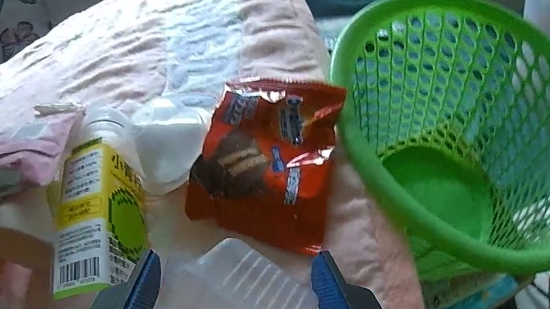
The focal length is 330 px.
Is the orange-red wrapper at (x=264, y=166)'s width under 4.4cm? No
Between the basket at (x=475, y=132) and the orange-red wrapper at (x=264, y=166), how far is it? I get 33.7cm.
